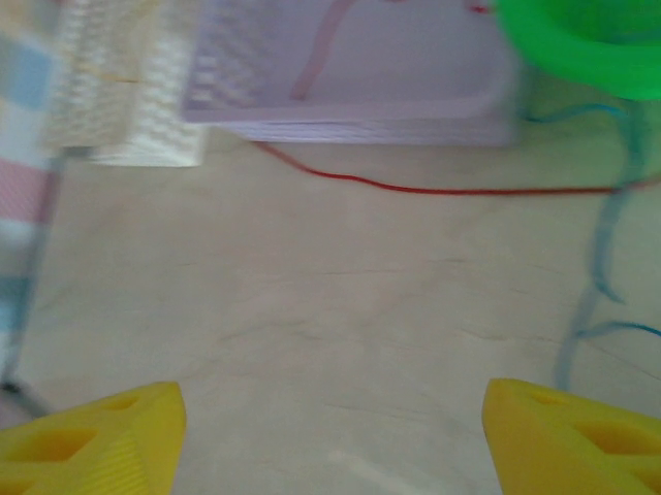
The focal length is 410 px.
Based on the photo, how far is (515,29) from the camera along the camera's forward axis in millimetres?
176

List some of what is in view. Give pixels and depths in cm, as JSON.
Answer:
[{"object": "pale desk", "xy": [310, 309], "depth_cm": 32.7}, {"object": "bright green plastic tub", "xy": [578, 46], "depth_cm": 16.1}]

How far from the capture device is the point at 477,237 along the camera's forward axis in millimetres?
263

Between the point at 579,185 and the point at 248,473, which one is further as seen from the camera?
the point at 248,473

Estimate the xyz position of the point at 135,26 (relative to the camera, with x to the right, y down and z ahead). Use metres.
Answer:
(-0.256, -0.301, 0.542)

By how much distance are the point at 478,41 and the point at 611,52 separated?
145 mm

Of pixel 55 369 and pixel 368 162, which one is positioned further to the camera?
pixel 55 369

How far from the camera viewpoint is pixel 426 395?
0.874ft

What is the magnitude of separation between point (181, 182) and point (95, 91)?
0.198 metres

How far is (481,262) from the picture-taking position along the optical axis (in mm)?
260

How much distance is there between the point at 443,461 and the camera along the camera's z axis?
0.833ft

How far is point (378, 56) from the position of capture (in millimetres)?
326

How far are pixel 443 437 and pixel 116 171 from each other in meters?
0.496

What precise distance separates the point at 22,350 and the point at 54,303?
108 millimetres

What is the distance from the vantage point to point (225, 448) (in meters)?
0.354

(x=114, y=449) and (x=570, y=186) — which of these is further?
(x=570, y=186)

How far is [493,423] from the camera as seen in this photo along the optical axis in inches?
3.50

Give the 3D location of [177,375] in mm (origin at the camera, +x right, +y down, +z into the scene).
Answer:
(-148, 127, 403)
